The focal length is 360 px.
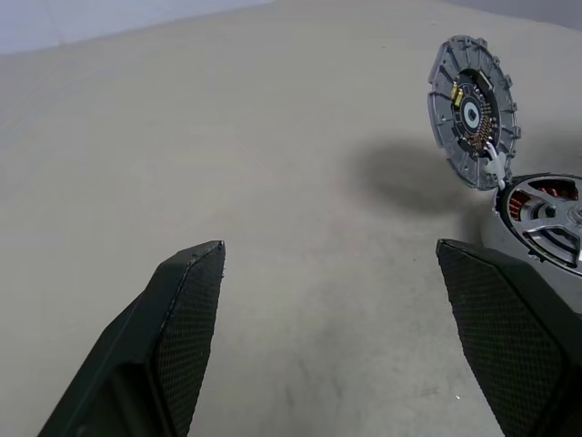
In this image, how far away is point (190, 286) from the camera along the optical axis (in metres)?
0.075

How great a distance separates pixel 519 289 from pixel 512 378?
17 mm

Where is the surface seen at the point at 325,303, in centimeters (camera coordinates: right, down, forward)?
(1.9, 4.7, 20.4)

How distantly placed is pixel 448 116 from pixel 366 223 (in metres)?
0.083

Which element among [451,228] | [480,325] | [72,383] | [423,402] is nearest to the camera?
[72,383]

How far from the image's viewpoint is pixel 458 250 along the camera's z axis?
0.090 metres

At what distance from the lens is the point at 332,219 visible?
0.810ft

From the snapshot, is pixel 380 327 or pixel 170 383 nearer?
pixel 170 383

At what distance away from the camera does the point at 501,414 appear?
73 millimetres

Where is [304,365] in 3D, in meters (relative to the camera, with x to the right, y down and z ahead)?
(0.006, 0.072, 0.178)

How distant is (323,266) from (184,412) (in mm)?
157

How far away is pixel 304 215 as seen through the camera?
25.0 cm

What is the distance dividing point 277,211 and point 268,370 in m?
0.111

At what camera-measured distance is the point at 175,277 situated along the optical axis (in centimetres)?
7.3

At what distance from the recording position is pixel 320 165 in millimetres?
286

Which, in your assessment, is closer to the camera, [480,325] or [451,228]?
[480,325]

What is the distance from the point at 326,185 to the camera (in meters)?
0.269
